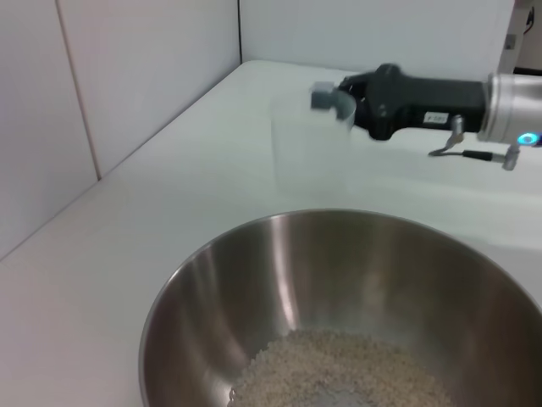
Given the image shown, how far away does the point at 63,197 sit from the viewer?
52.3cm

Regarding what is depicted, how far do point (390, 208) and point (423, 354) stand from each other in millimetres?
185

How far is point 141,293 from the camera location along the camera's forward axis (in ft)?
1.412

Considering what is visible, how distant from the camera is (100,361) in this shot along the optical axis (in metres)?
0.377

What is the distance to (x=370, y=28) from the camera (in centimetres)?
76.2

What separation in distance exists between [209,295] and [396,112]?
0.732 feet

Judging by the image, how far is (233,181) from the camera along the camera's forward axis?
56.6 cm

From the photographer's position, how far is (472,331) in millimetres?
341

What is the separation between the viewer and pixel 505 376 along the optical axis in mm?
313

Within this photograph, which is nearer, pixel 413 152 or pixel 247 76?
pixel 413 152

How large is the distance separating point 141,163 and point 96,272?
7.16 inches

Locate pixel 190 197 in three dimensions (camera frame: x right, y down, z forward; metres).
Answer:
(-0.079, -0.009, 0.542)

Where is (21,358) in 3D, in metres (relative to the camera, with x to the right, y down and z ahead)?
(-0.178, 0.112, 0.381)

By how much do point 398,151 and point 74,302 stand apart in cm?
39.0

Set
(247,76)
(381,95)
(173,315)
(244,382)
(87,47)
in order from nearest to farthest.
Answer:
1. (173,315)
2. (244,382)
3. (381,95)
4. (87,47)
5. (247,76)

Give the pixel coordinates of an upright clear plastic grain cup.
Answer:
(311, 148)

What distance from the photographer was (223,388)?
1.134ft

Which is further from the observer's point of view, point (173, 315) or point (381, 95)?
point (381, 95)
